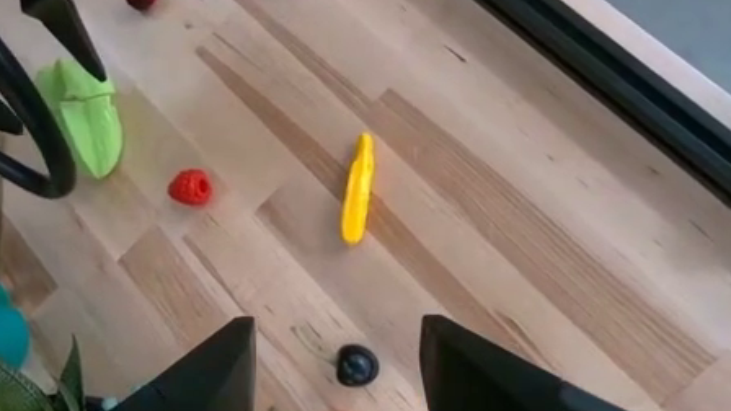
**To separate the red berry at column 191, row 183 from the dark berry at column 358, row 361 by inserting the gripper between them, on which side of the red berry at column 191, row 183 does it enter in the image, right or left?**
right

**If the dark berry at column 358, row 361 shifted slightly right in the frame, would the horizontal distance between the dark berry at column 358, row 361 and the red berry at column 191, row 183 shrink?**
no

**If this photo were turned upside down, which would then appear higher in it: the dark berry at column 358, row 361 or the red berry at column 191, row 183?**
the dark berry

